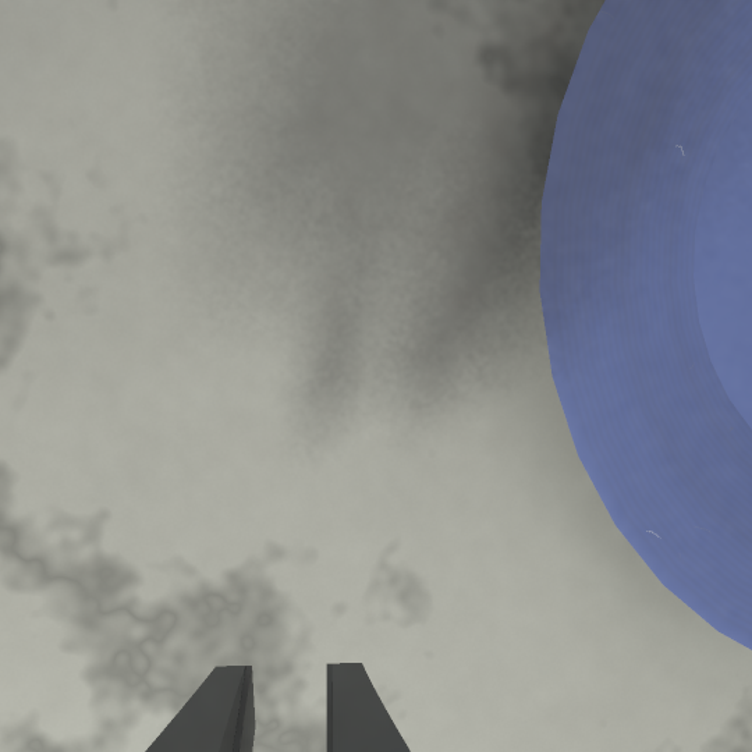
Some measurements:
In this image, the depth of pixel <291, 315> is roughly 188 millimeters.
In the gripper's frame, pixel <291, 315> sits relative to its pointing line, up or down, at 63 millimeters up.
Measured along the approach axis, the fingertips are short of pixel <738, 730> by 56 millimeters.
In the wrist camera frame, the gripper points at pixel <567, 216> by going up.
Counting only the direction the gripper points, pixel <567, 216> is ahead of the jaw tips by 59 millimeters.
Compared with the jaws, pixel <738, 730> is off to the right.
